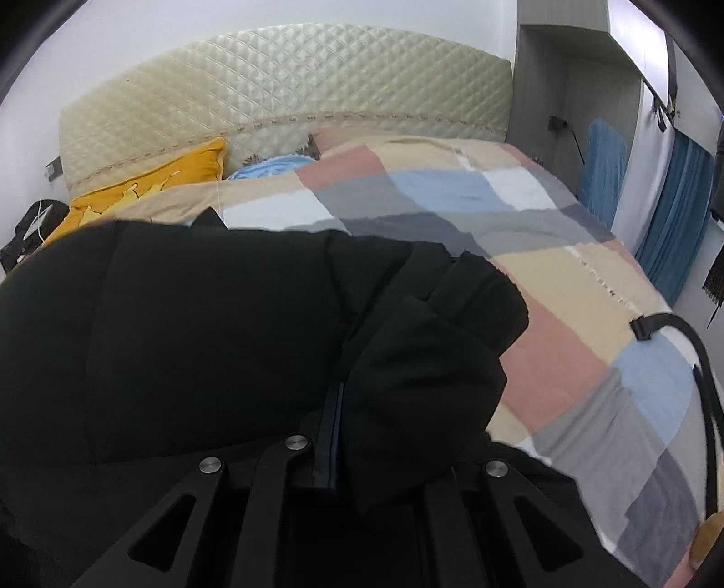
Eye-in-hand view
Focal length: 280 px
Query: Could you tell me how far apart pixel (165, 189) and the quilted cream headboard at (280, 94) really are? Use inches. Roughly is fine. Digits only.
Result: 18
Query: Point to a yellow pillow, then give the depth in inches.
Result: (148, 181), 21 inches
Query: Kindly provide the distance between pixel (449, 135) and the checked bedspread at (567, 290). Use inches. Roughly is fine. Digits only.
Result: 30
